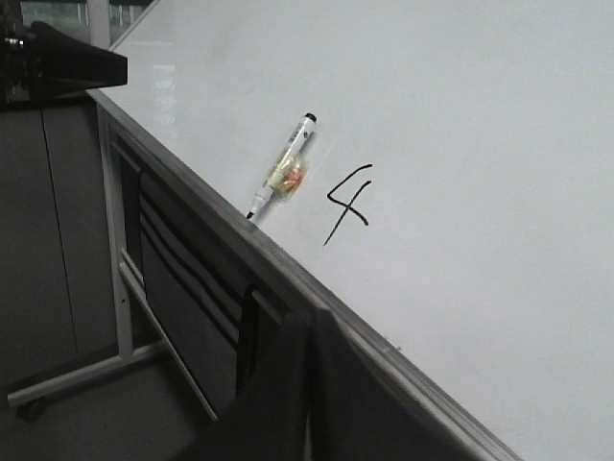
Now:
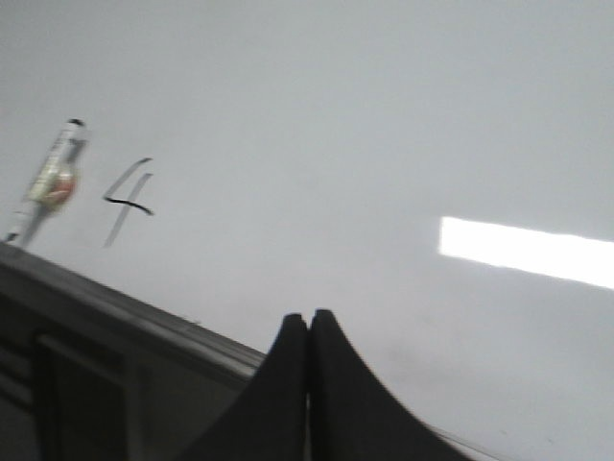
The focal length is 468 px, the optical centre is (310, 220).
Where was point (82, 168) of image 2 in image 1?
[310, 161]
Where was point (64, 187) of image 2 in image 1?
[294, 178]
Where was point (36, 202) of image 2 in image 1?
[272, 188]
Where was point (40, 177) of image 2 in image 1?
[278, 166]
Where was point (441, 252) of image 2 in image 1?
out of view
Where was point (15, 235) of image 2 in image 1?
[253, 214]
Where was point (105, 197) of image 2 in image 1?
[328, 196]
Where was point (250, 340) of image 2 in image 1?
[449, 384]
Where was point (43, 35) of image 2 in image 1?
[292, 18]
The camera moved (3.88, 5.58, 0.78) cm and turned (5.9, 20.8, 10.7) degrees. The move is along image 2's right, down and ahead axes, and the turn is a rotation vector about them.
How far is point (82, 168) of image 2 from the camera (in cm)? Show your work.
In image 1: (310, 161)
Lens distortion: small
With the camera's turn undone = (310, 161) rotated by (-5.9, -20.8, -10.7) degrees = (126, 225)
Shift in y = 225 - 168 = 57 px
Pixels from centre = 225 - 220 = 5 px
Depth = (focal length * move down - pixels from centre * move ahead) / shift = (468 * 5.58 - 5 * 0.78) / 57 = (2611.44 - 3.9) / 57 = 2607.54 / 57 = 45.7 cm
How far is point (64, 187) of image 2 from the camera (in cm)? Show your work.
In image 1: (294, 178)
Lens distortion: small
With the camera's turn undone = (294, 178) rotated by (-5.9, -20.8, -10.7) degrees = (111, 246)
Shift in y = 246 - 187 = 59 px
Pixels from centre = 246 - 220 = 26 px
Depth = (focal length * move down - pixels from centre * move ahead) / shift = (468 * 5.58 - 26 * 0.78) / 59 = (2611.44 - 20.28) / 59 = 2591.16 / 59 = 43.9 cm
